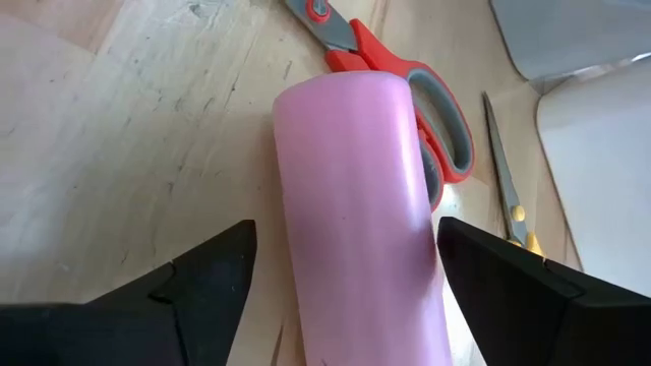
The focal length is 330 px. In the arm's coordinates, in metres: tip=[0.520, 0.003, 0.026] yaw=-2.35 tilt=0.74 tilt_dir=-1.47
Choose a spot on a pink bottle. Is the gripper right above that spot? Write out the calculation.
Pink bottle: pixel (361, 203)
Where the gripper would land: (355, 237)
Error right in the picture ≈ -0.010 m
Error up in the picture ≈ 0.009 m
Picture right, in the arm's axes = (cos(yaw), sin(yaw)) = (cos(-2.35), sin(-2.35)) = (-0.703, -0.711)
Picture up, in the arm's axes = (-sin(yaw), cos(yaw)) = (0.711, -0.703)
Move = error right × picture right + error up × picture up = -0.010 × (-0.703, -0.711) + 0.009 × (0.711, -0.703) = (0.013, 0.001) m
New position = tip + move = (0.520, 0.003) + (0.013, 0.001) = (0.533, 0.004) m
Length of the move = √(0.013² + 0.001²) = 0.013 m
Lined up (within 0.02 m)? 0.013 < 0.02, so yes
